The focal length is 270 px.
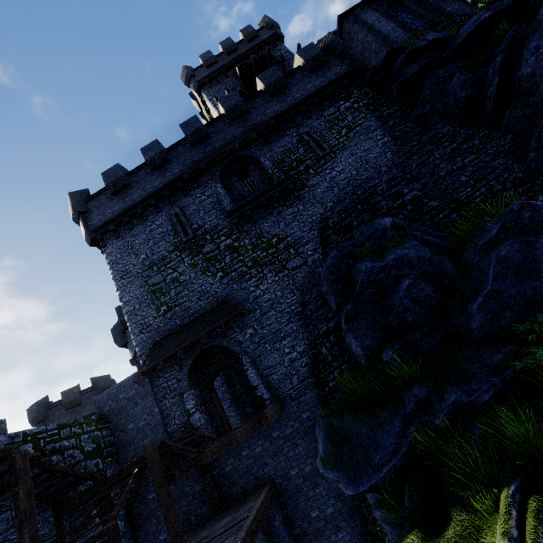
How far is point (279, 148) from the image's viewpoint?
16578mm

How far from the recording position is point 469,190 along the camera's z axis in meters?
12.6

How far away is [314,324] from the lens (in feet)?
40.9

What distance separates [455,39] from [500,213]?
12147 millimetres

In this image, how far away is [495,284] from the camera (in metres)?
7.02

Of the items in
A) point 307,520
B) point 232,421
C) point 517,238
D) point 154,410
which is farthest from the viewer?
point 232,421

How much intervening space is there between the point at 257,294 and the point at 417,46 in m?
16.0

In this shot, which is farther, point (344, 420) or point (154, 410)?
point (154, 410)

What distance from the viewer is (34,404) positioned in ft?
83.4

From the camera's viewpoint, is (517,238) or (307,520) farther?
(307,520)

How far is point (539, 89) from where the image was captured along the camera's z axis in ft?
39.1

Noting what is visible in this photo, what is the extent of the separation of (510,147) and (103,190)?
2275 cm

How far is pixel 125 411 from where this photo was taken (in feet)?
42.9

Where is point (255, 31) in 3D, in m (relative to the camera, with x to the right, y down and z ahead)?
(-1.63, -24.95, 28.27)

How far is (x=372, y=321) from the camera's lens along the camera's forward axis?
915 cm

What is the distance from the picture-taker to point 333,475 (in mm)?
6969

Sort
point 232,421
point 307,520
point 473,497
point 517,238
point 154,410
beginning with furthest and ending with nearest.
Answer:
point 232,421 > point 154,410 > point 307,520 > point 517,238 > point 473,497

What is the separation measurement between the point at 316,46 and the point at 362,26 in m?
3.94

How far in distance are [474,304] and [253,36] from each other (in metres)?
33.8

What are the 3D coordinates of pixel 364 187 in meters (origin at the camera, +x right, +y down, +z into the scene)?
(4.90, -4.41, 14.32)

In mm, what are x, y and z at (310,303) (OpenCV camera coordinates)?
(1853, 1494, 12750)

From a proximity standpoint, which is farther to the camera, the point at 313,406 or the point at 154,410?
the point at 154,410

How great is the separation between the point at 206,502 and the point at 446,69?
23.8 m
